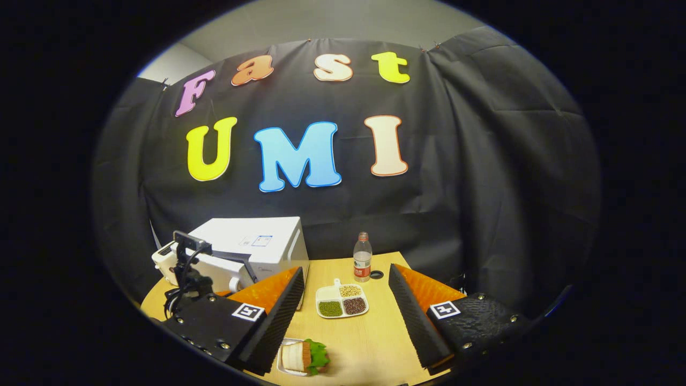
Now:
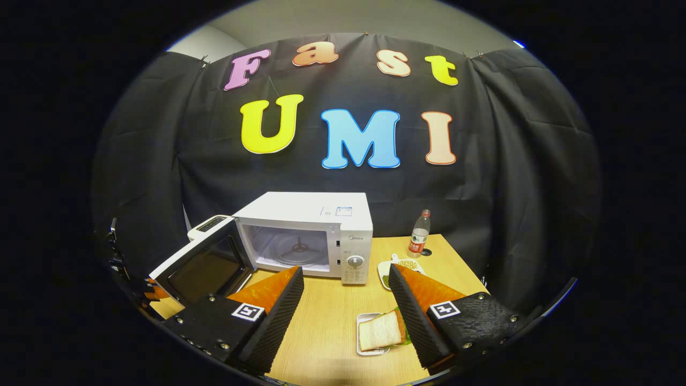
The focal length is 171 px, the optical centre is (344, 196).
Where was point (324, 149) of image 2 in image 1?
[260, 172]
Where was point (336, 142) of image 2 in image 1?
[271, 164]
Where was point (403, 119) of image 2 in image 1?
[343, 129]
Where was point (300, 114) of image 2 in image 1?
[236, 137]
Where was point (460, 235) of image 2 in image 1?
[422, 250]
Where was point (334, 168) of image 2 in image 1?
[272, 191]
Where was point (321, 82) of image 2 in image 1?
[256, 100]
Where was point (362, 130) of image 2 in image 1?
[296, 147]
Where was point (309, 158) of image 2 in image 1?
[247, 182]
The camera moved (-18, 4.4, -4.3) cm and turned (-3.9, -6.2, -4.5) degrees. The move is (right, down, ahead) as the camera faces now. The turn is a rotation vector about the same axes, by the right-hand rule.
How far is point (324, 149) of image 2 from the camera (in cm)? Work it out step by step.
Same point in image 1: (260, 172)
Lens distortion: too large to triangulate
Estimated depth ≈ 68.8 cm
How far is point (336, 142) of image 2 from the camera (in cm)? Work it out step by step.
Same point in image 1: (271, 164)
Lens distortion: too large to triangulate
Estimated depth ≈ 68.2 cm
